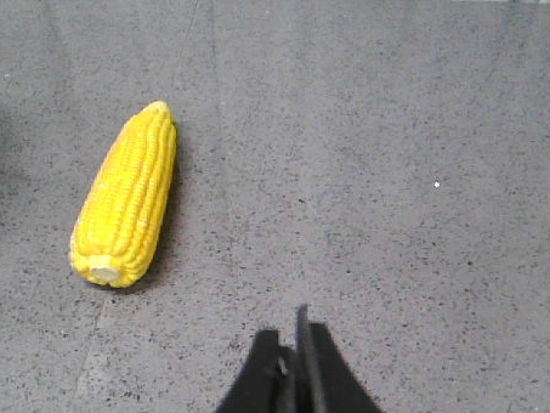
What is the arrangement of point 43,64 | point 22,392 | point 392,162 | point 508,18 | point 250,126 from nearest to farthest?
point 22,392, point 392,162, point 250,126, point 43,64, point 508,18

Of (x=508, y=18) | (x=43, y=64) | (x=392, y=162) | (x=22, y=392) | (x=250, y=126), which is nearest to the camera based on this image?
(x=22, y=392)

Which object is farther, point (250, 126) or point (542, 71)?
point (542, 71)

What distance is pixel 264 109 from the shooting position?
0.535 metres

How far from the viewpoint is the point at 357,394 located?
8.7cm

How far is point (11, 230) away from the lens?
1.382ft

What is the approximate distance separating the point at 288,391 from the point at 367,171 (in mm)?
391

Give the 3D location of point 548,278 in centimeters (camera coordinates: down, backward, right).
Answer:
(4.8, -39.5, 18.0)

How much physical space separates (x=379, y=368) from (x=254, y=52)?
37.3 cm

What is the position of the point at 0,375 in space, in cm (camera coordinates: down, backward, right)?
(9.5, -33.8, -15.3)

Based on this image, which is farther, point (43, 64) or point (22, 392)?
point (43, 64)

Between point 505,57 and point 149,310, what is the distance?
0.447 m

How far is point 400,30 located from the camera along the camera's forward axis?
0.650 meters

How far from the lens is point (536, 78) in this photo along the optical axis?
580mm

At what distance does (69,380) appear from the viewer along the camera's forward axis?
33.6 cm

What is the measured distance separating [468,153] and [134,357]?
0.309m

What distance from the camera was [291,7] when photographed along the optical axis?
685 mm

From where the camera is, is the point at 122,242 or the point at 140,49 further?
the point at 140,49

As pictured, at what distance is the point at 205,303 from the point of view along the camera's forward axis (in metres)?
0.377

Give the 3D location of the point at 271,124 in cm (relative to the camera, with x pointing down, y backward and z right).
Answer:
(-7.1, -52.0, -0.3)

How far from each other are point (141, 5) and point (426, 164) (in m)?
0.391

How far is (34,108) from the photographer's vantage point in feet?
1.738

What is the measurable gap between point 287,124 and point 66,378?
279mm
